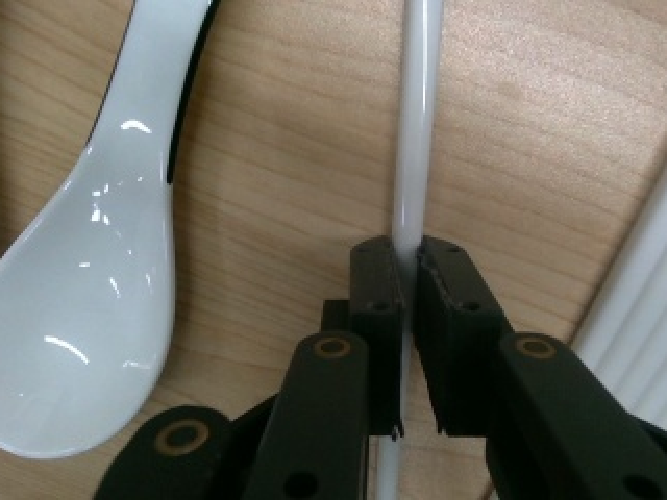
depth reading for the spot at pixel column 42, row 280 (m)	0.104
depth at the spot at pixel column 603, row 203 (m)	0.098
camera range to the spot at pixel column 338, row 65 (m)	0.097
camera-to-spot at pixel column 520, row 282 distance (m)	0.106
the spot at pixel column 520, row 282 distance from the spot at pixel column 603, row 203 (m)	0.026
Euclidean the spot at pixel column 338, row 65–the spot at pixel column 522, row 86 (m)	0.040
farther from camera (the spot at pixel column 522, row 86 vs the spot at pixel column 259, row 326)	spot at pixel column 259, row 326
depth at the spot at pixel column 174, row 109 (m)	0.091
